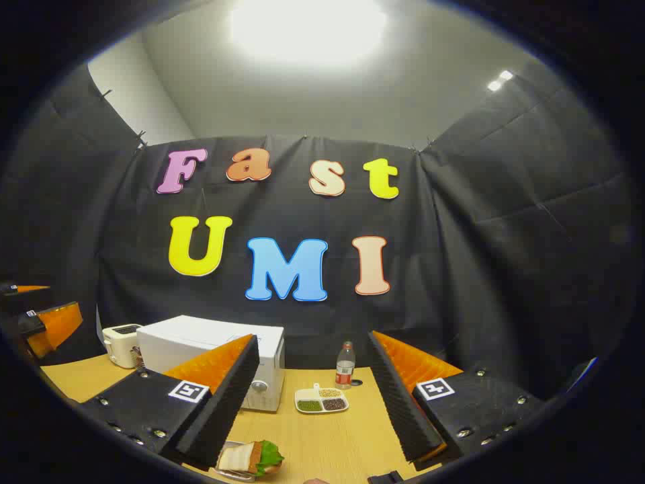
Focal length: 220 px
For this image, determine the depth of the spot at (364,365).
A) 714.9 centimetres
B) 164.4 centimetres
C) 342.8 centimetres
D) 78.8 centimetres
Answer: D)
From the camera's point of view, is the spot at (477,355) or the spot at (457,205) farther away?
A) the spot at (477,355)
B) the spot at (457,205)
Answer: B)
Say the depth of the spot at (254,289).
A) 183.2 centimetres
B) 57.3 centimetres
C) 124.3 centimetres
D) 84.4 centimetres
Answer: D)
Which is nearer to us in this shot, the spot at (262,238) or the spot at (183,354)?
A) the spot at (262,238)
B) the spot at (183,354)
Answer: B)
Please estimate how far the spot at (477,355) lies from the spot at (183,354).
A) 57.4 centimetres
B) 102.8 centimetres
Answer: B)
